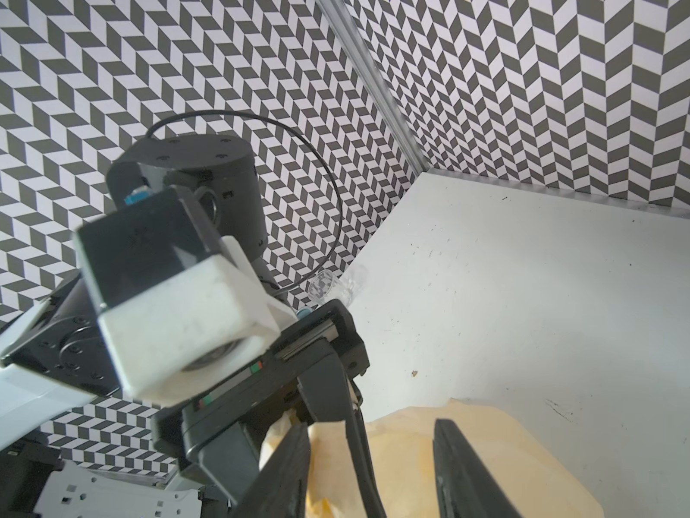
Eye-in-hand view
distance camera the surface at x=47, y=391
The depth is 0.191 m.
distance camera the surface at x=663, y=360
The depth is 0.310 m.
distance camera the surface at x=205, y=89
The depth is 0.506 m.
